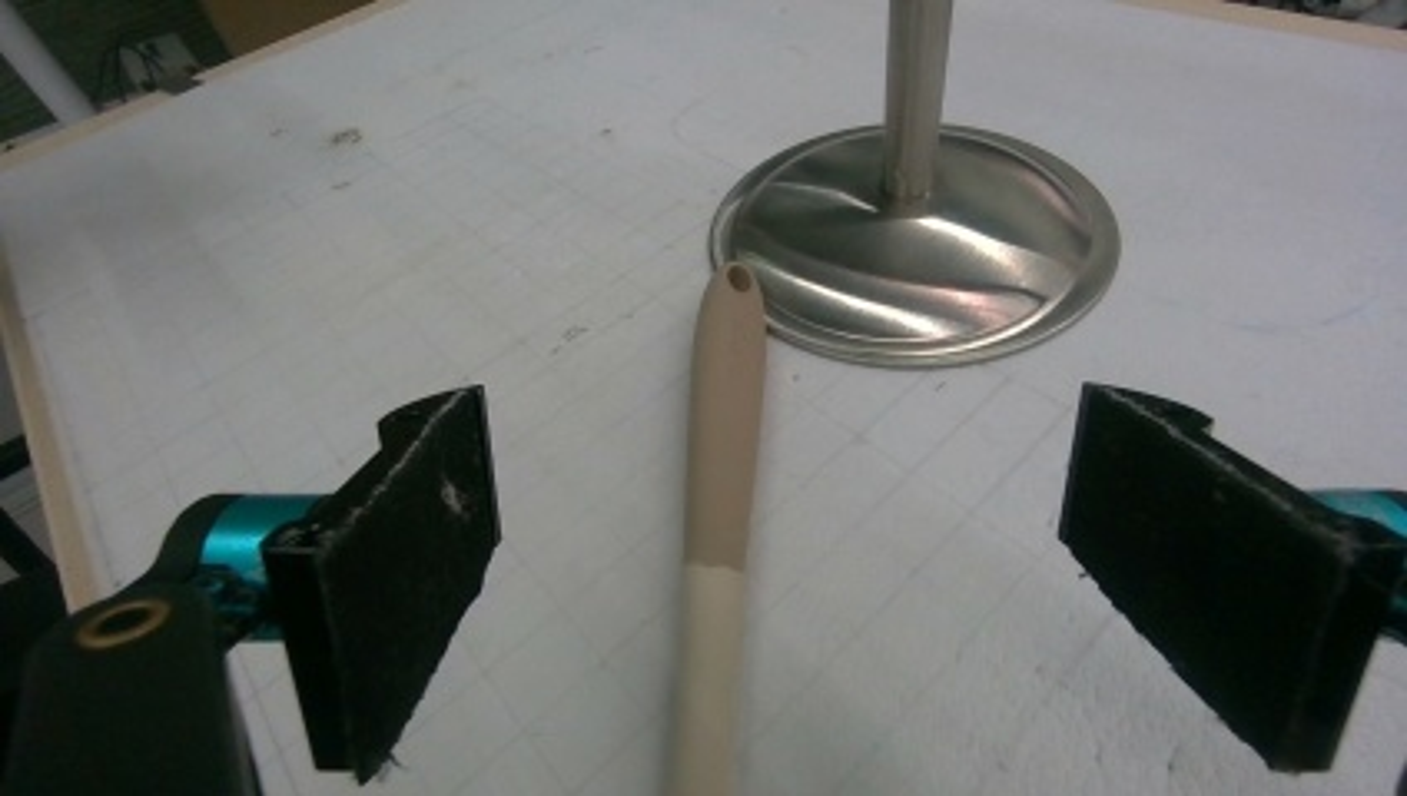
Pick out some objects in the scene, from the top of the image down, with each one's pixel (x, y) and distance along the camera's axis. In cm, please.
round metal stand: [914, 240]; 25.8 cm
wooden handle: [728, 336]; 22.6 cm

